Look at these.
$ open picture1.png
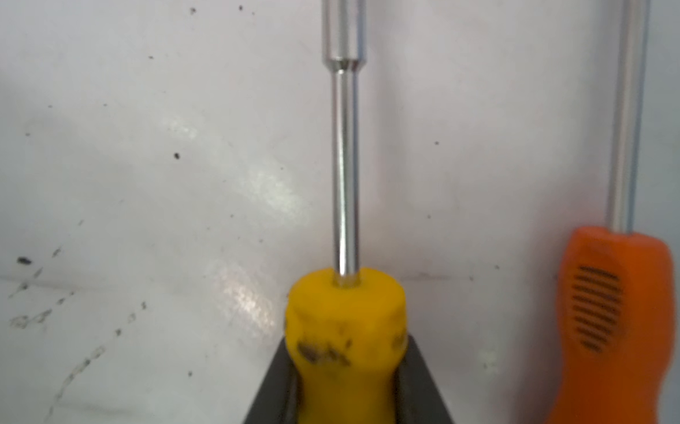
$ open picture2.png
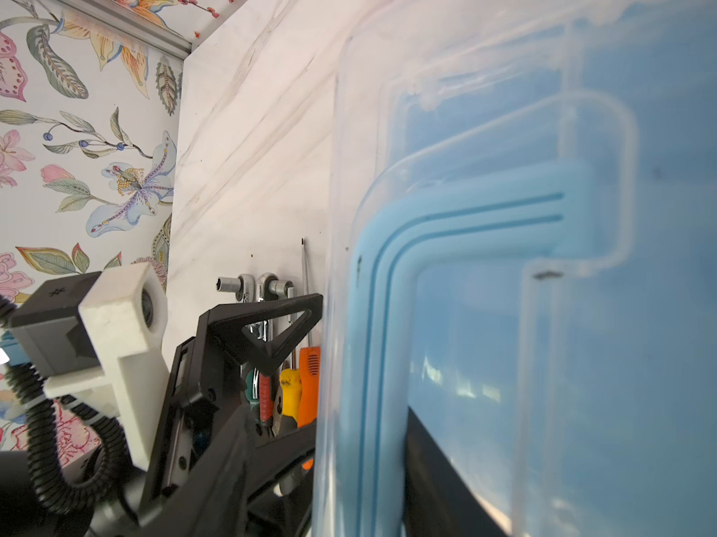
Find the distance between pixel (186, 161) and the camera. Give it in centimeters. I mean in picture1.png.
The depth is 10.5 centimeters.
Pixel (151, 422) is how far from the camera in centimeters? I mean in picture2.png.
I'd say 14.4 centimeters.
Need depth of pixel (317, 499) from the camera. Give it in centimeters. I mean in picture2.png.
Close to 8.8 centimeters.
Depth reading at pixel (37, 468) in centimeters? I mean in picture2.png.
Roughly 12.5 centimeters.
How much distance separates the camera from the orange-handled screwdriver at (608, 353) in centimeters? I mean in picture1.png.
8.8 centimeters.
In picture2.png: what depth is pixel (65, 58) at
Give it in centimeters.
Around 44.0 centimeters.
